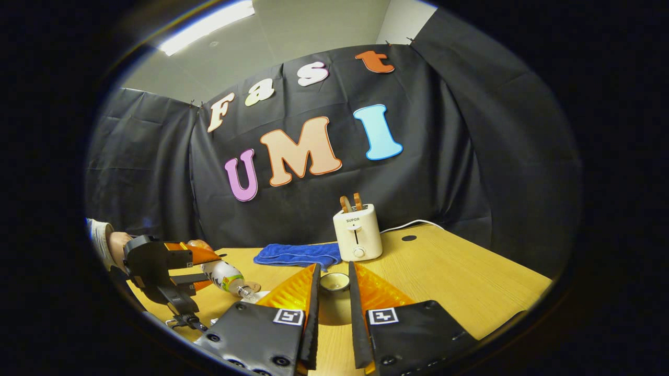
Nearer to camera: the teacup lid at column 334, row 282, or the toaster at column 358, row 232?
The teacup lid
Let me check the distance from the teacup lid at column 334, row 282 to pixel column 318, row 165. Roughly is fine. Write numbers in words.
Seventy-two centimetres
Can you tell me which is farther away, pixel column 405, row 281 or pixel column 273, row 124?
Pixel column 273, row 124
I'd like to know which is nearer the camera: pixel column 256, row 105 or the blue cloth at column 298, row 255.
The blue cloth at column 298, row 255
